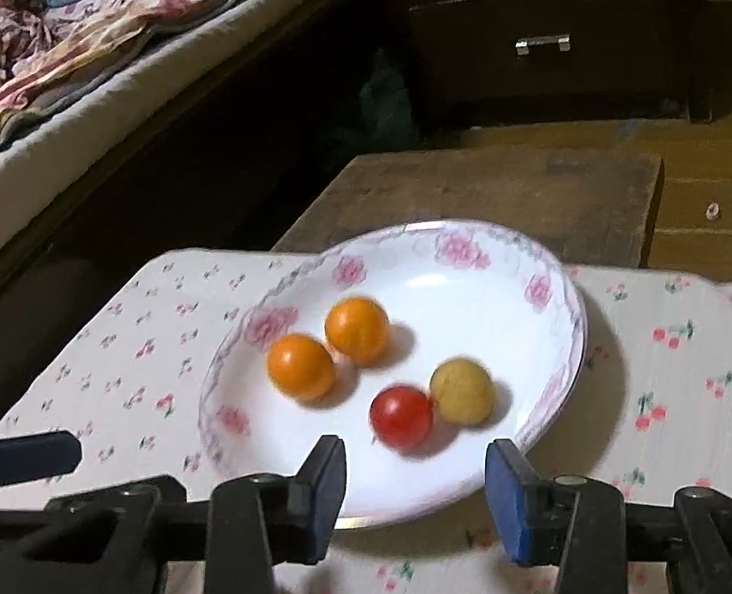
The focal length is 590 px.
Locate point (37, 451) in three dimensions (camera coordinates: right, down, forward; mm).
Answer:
(-132, 60, 202)

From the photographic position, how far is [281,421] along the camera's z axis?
288 millimetres

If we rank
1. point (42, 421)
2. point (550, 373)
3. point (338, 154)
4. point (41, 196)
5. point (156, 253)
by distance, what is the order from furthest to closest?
point (338, 154) > point (156, 253) > point (41, 196) > point (42, 421) > point (550, 373)

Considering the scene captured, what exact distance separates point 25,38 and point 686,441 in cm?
137.5

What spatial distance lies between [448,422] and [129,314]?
0.955 ft

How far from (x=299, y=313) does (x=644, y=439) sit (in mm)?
198

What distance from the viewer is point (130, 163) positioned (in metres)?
0.557

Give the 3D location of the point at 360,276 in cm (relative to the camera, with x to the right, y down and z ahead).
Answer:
(-0.3, -1.2, 34.0)

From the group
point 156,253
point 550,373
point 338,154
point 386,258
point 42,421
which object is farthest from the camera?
point 338,154

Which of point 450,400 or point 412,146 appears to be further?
point 412,146

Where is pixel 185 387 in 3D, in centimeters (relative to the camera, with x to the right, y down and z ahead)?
(-11.2, 5.5, 34.8)

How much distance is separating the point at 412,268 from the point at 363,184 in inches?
7.16

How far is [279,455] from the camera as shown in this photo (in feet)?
0.880

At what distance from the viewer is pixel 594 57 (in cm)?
86.9

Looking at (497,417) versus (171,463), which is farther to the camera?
(171,463)

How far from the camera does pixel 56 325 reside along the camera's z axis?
47.7cm

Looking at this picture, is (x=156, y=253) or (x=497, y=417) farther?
(x=156, y=253)

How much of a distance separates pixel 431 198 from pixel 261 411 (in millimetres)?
224

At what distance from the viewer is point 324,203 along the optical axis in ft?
1.618

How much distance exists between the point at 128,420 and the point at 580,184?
13.45 inches

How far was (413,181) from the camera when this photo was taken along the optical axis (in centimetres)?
47.1

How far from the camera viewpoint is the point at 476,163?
1.512ft

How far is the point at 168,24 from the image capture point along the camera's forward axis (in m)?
0.605
